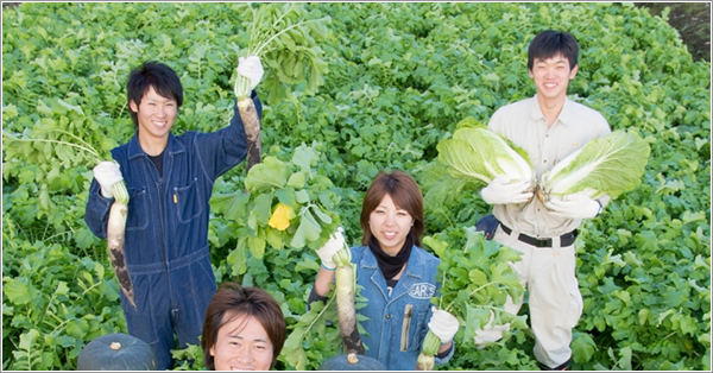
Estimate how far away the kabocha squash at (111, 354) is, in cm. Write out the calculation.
Edges: (77, 357), (155, 357)
Real span ≈ 23.5 cm
Span in the image = 155 - 77 = 78 px
Focal length ≈ 770 px
Depth = focal length * real span / span in the image = 770 * 23.5 / 78 = 232.0 cm
